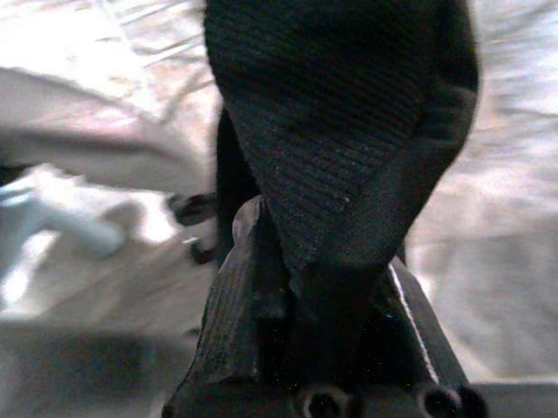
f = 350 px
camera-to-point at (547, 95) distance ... 918 mm
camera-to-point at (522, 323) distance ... 802 mm
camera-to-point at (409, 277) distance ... 71 mm
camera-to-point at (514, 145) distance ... 886 mm
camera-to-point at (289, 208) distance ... 59 mm
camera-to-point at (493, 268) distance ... 827 mm
